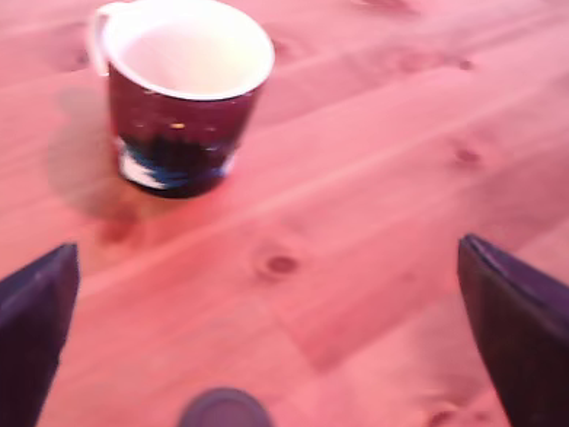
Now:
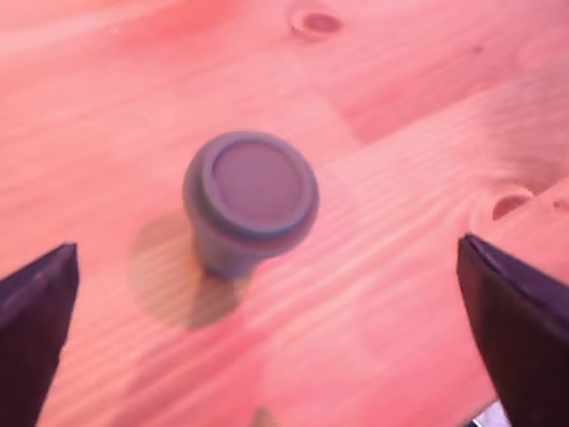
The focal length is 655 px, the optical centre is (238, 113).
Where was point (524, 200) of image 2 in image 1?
[452, 414]
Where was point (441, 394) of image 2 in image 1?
out of view
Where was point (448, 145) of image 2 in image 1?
[388, 368]
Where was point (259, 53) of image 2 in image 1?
[232, 297]
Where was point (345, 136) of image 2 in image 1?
[304, 368]
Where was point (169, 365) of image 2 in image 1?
out of view
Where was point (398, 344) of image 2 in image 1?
out of view
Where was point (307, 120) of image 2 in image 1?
[273, 355]
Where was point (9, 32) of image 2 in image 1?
hidden
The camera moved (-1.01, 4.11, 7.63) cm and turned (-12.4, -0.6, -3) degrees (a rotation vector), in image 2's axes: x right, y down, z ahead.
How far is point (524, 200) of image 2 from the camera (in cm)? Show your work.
Same point in image 1: (452, 414)
Lens distortion: small
Corrected for the turn = (452, 414) rotated by (12.4, 0.6, 3) degrees = (433, 266)
Parallax in x = 433 − 524 = -91 px
Pixels from centre = 433 − 238 = 195 px
Depth = (focal length × move right − pixels from centre × move ahead) ÷ parallax = (655 × (-1.01) − 195 × 7.63) ÷ (-91) = (-661.55 − 1487.85) ÷ (-91) = -2149.4 ÷ (-91) = 23.6 cm
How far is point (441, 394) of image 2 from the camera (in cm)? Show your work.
Same point in image 1: out of view, so can't triangulate
Depth ≈ 19.1 cm
